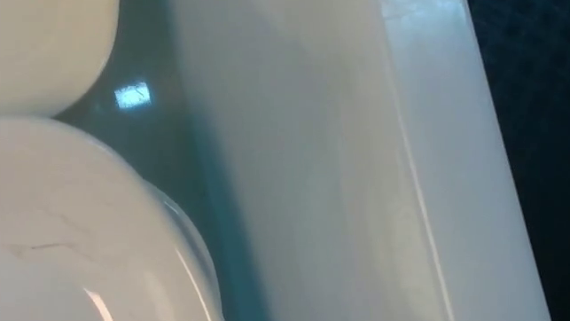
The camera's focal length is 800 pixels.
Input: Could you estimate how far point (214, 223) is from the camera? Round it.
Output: ~28 cm
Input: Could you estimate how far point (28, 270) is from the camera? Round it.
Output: ~24 cm
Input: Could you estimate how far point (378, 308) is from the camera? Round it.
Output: ~17 cm
